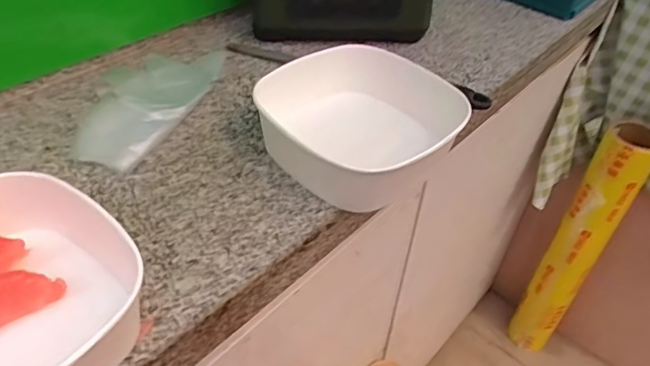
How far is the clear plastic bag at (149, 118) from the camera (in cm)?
51.3
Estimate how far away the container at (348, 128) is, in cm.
47.8
